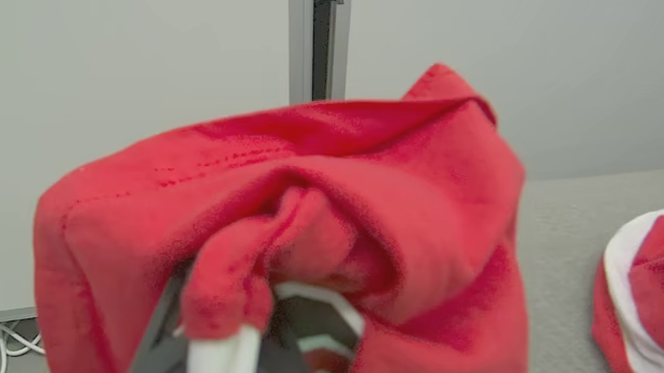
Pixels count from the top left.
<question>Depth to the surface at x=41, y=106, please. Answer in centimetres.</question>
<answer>61.7 cm.</answer>
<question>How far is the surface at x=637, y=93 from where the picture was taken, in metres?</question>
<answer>0.884 m.</answer>
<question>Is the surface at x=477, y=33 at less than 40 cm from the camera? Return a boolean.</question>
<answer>False</answer>
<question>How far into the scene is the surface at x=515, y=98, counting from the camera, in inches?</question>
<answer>32.5 in.</answer>
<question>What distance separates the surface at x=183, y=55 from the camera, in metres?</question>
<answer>0.650 m.</answer>
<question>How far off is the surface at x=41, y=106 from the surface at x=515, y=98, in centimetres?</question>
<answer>65.1 cm.</answer>
